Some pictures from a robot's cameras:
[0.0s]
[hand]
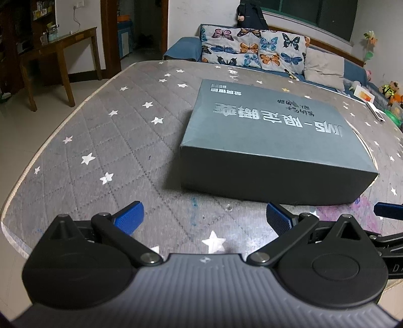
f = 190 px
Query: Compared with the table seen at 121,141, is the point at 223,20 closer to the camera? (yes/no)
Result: No.
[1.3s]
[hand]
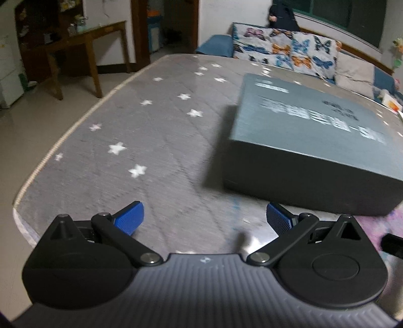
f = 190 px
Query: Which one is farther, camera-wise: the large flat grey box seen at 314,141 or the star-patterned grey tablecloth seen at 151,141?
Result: star-patterned grey tablecloth
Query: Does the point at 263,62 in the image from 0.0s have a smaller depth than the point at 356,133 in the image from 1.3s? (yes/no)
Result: No.
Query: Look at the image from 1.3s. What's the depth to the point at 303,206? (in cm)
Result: 19.1
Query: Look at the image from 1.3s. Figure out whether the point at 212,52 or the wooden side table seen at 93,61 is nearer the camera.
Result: point at 212,52
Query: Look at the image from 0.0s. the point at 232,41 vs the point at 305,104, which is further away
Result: point at 232,41
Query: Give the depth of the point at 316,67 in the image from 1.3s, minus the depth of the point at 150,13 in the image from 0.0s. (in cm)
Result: -147.3
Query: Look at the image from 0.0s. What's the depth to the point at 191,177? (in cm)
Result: 21.5
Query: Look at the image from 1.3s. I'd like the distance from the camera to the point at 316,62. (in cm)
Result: 147.1
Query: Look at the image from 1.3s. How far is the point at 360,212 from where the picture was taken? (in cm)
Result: 17.4
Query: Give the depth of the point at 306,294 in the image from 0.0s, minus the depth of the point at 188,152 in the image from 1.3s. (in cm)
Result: -21.3
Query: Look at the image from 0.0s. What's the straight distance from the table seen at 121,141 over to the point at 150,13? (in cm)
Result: 417.5
